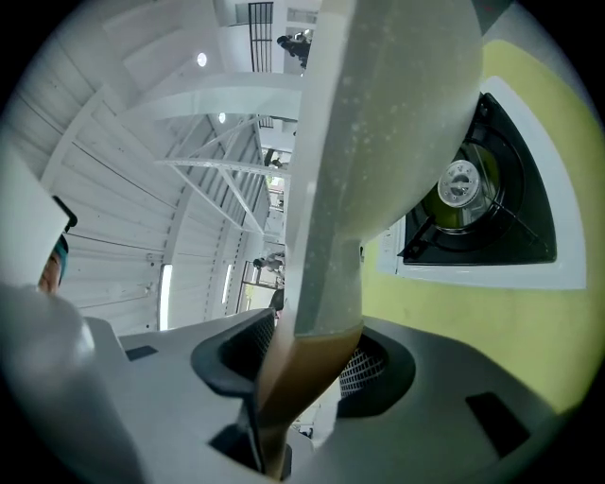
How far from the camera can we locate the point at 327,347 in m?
0.061

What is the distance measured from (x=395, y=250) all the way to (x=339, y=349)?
0.252m

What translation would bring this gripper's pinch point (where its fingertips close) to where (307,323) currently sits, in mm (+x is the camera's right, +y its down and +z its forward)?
(10, -17, -49)

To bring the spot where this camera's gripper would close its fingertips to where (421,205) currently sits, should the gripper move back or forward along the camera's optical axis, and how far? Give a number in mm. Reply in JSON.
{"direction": "forward", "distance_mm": 89}

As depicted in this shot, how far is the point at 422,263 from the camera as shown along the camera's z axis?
0.595 ft

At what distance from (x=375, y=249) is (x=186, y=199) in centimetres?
266.9

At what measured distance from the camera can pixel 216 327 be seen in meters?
0.067

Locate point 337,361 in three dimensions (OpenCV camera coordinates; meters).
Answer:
(0.020, 0.067, 0.065)

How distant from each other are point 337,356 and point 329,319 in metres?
0.028

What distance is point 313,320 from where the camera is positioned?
58 mm

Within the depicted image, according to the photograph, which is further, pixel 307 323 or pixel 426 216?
pixel 426 216

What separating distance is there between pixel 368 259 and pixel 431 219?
1.116ft

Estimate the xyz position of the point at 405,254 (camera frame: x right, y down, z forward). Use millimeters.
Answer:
(183, 23, 221)

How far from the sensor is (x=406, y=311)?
263 mm

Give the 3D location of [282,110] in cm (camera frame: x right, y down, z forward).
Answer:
(-12.6, -85.2, 72.8)

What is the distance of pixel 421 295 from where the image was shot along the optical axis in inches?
9.17

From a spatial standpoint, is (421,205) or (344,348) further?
(421,205)

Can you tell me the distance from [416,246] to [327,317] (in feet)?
0.746

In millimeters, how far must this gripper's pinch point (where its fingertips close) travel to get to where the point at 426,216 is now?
238

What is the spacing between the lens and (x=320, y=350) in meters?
0.060

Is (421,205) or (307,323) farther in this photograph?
(421,205)

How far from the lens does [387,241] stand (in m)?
0.284

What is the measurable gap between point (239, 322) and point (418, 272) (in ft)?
0.801

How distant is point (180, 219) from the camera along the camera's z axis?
185.5 cm
